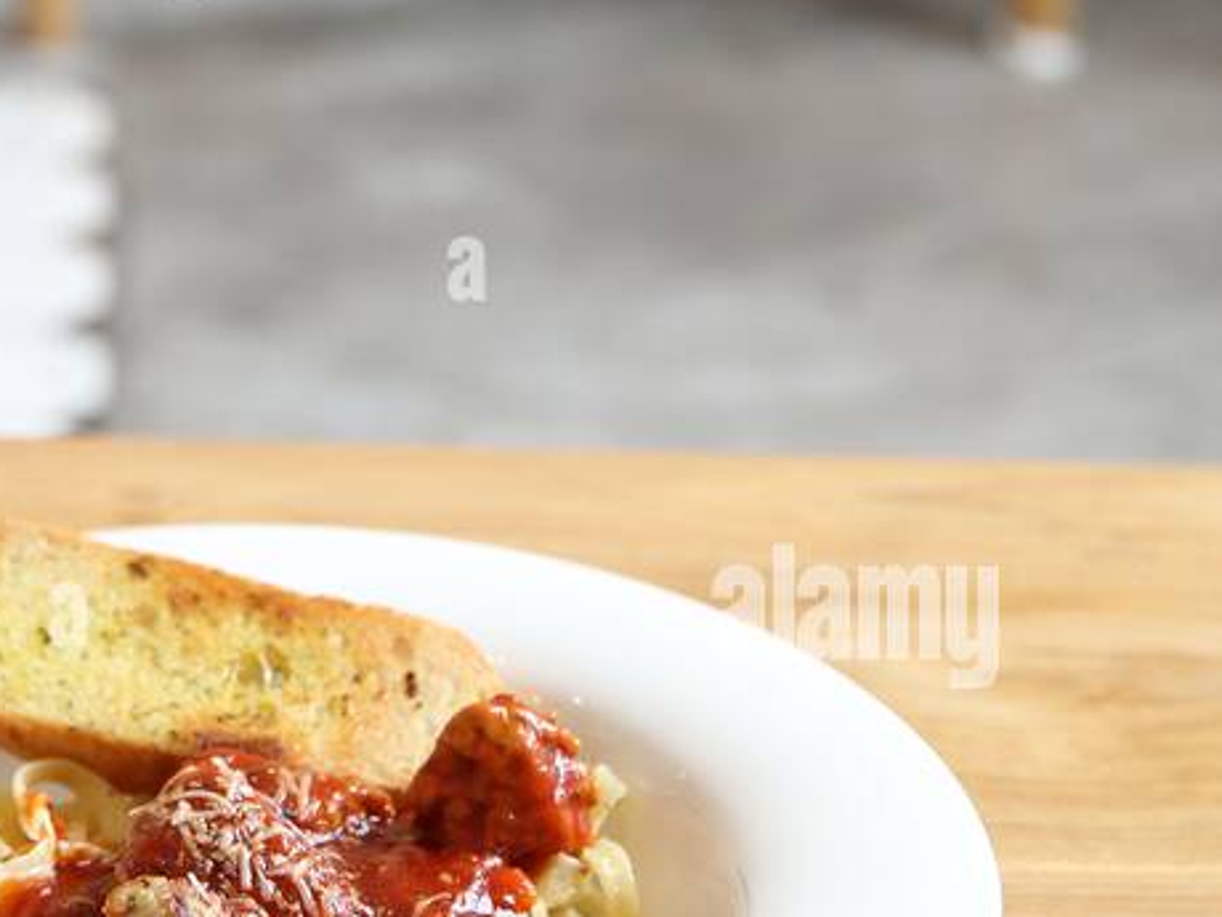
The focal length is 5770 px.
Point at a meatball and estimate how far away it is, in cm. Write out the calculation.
Location: (248, 843)
Edge pixels: (160, 788), (362, 915)
Span in the image = √((362 - 160)² + (915 - 788)²) = 239 px
Actual span ≈ 4.3 cm
Distance from the camera = focal length · actual span / span in the image = 5770 · 4.3 / 239 = 103.8 cm
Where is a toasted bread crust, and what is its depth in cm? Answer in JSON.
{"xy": [123, 644], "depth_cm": 111.0}
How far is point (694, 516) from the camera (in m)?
1.25
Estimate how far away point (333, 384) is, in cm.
216.2
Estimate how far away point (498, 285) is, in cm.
228.1
